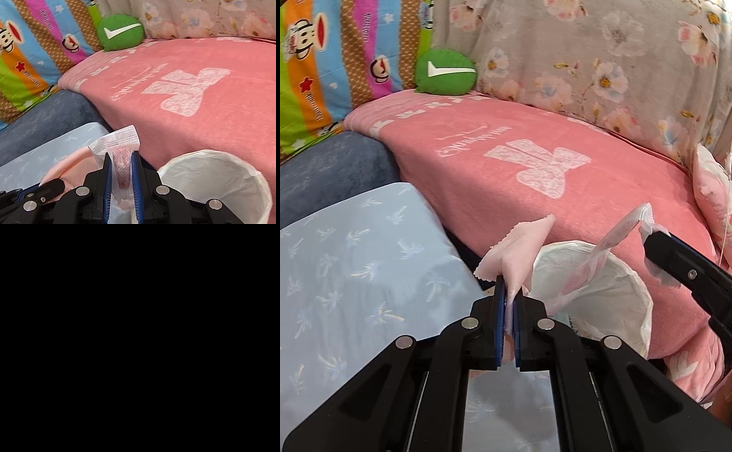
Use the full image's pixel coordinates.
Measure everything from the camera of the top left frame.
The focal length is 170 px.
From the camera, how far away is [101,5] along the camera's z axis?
1.14 m

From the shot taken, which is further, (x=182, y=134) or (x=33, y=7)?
(x=33, y=7)

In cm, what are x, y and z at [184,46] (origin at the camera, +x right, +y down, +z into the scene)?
(24.5, -33.5, 81.6)

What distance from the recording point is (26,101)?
959 mm

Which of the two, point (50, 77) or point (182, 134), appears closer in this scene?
point (182, 134)

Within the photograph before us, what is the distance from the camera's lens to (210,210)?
2.49 inches

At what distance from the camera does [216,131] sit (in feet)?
1.09

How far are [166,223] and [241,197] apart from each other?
0.34 meters

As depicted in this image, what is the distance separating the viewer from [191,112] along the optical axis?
1.326 ft

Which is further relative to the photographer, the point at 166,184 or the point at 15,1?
the point at 15,1

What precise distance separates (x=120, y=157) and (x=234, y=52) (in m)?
0.68

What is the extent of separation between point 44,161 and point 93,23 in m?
1.08

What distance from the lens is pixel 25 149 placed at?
0.67 metres

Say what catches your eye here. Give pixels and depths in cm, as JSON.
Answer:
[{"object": "white-lined bin", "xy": [256, 180], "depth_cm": 23.6}, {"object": "crinkly white-and-red printed wrapper", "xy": [121, 150], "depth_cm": 14.2}, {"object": "pink blanket", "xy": [245, 119], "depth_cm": 32.8}]

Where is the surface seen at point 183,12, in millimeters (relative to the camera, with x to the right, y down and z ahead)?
(275, -577, 850)

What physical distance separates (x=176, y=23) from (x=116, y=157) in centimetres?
105.6

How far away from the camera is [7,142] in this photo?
68.8 cm

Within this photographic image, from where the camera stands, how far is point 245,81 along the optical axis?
43.2 centimetres
